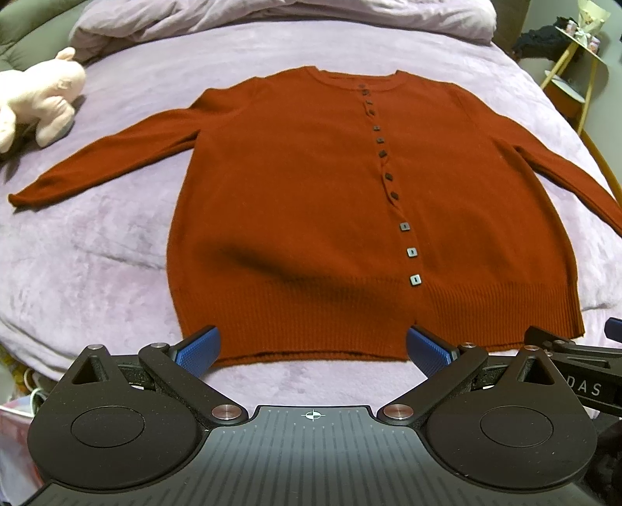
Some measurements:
The purple bedspread @ <97, 249> — depth, in m? Digits only. 0.283
Taking point <483, 426> as the reference, how far behind it is the rust-red buttoned cardigan @ <311, 202> in depth, in m? Digits only. 0.248
Next: point <497, 228> or point <361, 121>, which is closer to the camera? point <497, 228>
Which is nearer to the camera, would you say: point <456, 452> or point <446, 230>? point <456, 452>
